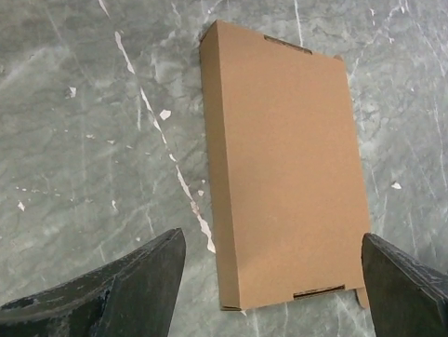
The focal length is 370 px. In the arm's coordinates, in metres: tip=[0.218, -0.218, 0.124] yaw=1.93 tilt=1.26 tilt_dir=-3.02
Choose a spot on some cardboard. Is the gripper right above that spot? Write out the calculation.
Cardboard: at (290, 204)
Spot straight below the gripper: (178, 267)
Error right in the picture ≈ 0.065 m
Error up in the picture ≈ 0.046 m
Picture right, in the arm's axes = (cos(yaw), sin(yaw)) = (cos(1.93), sin(1.93)) = (-0.352, 0.936)
Picture up, in the arm's axes = (-sin(yaw), cos(yaw)) = (-0.936, -0.352)
Move = error right × picture right + error up × picture up = 0.065 × (-0.352, 0.936) + 0.046 × (-0.936, -0.352) = (-0.066, 0.045) m
New position = tip + move = (0.218, -0.218) + (-0.066, 0.045) = (0.152, -0.173) m
Distance to move = √((-0.066)² + 0.045²) = 0.080 m
Lined up (within 0.02 m)? 0.080 ≥ 0.02, so no
